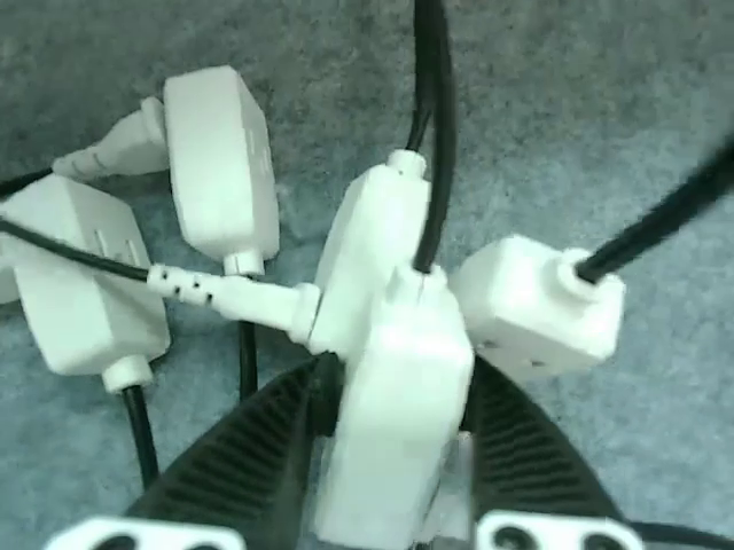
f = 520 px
Query: From the camera, how far is the surface at (237, 203)? A rough figure will do.
Result: 155 mm
Query: From the camera, how far is the surface at (95, 279)? A rough figure will do.
Result: 156 mm
Query: From the camera, how far is the surface at (369, 446)? A rough figure will do.
Result: 106 mm
Query: From the camera, how far is the surface at (48, 101)? A rough figure will do.
Result: 197 mm
